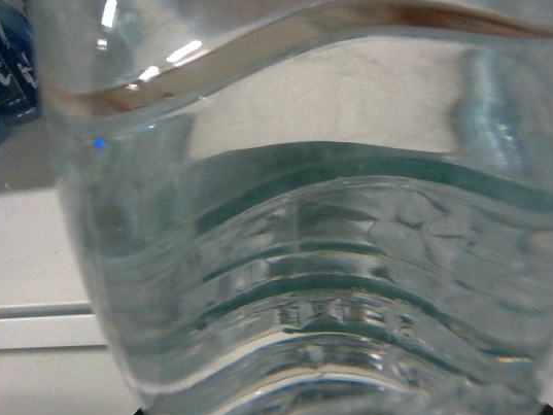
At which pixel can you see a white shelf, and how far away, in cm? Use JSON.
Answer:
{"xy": [1, 250], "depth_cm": 34.3}

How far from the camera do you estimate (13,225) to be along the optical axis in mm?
365

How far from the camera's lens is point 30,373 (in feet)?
1.946

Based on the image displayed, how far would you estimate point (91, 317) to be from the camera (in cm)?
28.5

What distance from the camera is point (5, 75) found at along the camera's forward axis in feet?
1.495

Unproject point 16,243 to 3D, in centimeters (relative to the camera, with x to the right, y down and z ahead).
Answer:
(-22.0, 3.1, 34.6)

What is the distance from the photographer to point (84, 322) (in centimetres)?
28.8

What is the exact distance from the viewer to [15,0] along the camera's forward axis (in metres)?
0.395

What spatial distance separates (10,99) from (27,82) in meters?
0.033

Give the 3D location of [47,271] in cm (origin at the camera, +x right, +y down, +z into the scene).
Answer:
(-17.6, 4.9, 31.5)

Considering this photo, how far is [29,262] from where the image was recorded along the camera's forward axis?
32.7cm

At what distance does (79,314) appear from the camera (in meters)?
0.287
